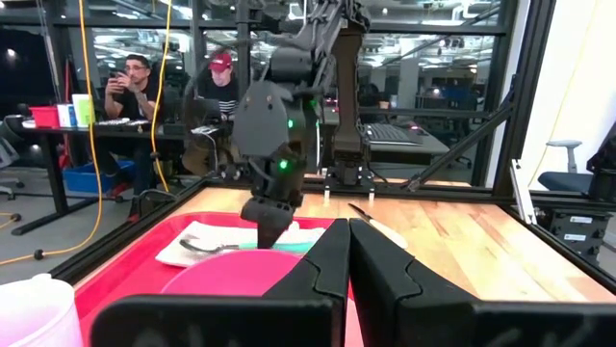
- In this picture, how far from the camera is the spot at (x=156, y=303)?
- about 36 mm
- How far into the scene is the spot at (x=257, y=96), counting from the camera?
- about 320 mm
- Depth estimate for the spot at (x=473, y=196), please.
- about 764 mm
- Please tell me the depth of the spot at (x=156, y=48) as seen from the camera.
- about 3567 mm
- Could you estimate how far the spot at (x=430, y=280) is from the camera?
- about 62 mm
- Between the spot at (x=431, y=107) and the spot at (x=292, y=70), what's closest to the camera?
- the spot at (x=292, y=70)
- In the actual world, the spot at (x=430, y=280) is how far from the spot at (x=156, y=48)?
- about 4219 mm
